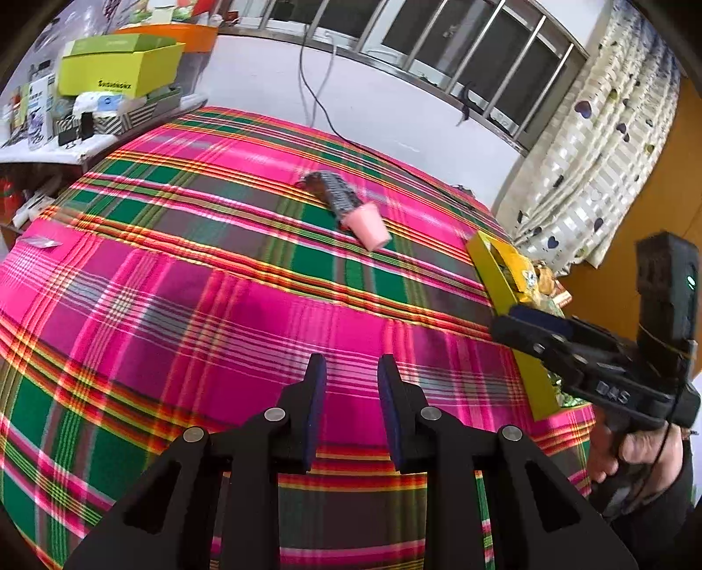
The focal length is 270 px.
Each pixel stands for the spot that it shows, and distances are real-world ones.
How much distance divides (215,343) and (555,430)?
34.8cm

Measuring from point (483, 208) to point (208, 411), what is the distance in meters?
0.732

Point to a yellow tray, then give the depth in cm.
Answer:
(500, 281), 30.3 cm

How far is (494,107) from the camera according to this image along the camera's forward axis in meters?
0.627

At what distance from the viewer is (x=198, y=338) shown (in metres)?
0.149

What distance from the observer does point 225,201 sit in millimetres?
243

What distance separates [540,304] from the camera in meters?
0.281

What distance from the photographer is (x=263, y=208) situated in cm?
25.9

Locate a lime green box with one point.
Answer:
(119, 66)

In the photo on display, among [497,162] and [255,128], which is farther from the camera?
[497,162]

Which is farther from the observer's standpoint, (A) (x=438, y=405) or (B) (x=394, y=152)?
(B) (x=394, y=152)

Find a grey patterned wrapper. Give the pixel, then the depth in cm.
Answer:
(335,191), 29.3 cm

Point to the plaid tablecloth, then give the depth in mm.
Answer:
(176, 307), 155 mm

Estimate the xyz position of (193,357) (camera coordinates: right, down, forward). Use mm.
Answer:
(-94, 38, 141)

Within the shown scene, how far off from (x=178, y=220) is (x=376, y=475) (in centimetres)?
25.4

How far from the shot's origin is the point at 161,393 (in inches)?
4.64

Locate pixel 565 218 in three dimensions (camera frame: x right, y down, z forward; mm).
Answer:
(767, -269, 701)

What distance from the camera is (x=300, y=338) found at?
0.180 m

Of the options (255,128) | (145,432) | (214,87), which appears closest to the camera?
(145,432)

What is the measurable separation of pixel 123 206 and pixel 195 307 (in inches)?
5.93

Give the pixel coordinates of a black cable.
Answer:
[333, 128]

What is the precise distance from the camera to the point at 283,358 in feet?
0.543
